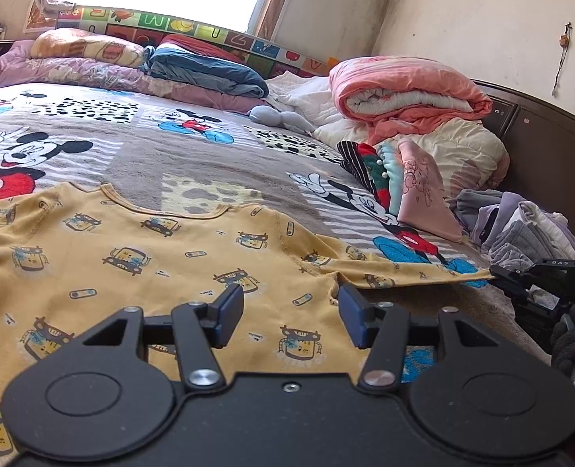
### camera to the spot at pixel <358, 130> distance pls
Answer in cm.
96.1 cm.

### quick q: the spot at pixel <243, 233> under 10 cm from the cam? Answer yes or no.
No.

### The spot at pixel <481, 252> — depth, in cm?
54.7 cm.

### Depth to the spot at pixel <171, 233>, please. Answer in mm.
257 mm.

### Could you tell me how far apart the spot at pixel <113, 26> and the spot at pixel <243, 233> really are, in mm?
1609 mm.

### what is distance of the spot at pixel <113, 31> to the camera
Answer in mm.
1102 mm.

